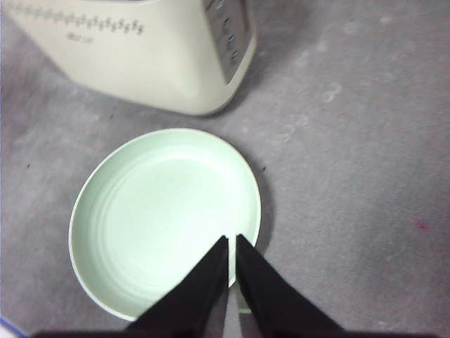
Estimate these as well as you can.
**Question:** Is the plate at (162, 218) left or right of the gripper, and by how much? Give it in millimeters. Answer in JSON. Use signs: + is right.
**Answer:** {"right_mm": -74}

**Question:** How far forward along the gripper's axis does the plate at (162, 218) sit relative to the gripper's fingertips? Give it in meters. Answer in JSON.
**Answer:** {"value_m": 0.195}

